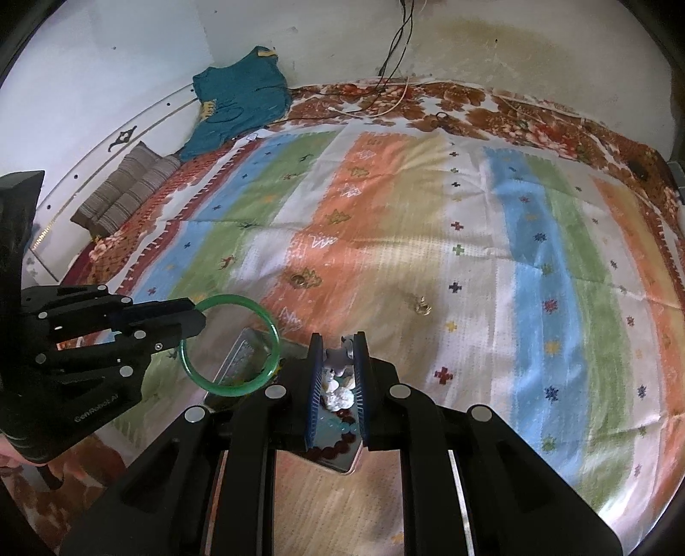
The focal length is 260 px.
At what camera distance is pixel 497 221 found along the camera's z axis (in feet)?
1.185

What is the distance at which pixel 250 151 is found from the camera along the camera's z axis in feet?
2.144

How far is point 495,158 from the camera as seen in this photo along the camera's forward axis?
479 millimetres

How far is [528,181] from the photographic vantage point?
42.0 centimetres

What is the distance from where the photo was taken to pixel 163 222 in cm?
51.5

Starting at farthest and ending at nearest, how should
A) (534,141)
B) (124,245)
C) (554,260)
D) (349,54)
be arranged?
(349,54)
(534,141)
(124,245)
(554,260)

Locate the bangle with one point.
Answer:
(274, 329)

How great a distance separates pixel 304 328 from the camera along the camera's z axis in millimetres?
307

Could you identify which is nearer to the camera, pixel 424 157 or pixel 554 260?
pixel 554 260

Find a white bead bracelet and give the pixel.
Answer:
[338, 395]

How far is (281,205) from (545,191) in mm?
531

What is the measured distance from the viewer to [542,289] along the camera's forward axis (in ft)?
0.917

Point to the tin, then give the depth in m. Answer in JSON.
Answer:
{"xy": [246, 355], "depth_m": 0.247}

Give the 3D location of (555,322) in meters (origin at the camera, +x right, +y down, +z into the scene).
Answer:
(0.271, 0.054, 0.251)

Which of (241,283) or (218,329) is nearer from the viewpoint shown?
(218,329)

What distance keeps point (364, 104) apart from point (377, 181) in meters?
0.465

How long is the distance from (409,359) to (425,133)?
0.577 m

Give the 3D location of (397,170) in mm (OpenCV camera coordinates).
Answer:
(108, -215, 479)

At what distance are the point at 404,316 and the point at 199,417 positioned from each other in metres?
0.263

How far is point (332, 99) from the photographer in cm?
77.5
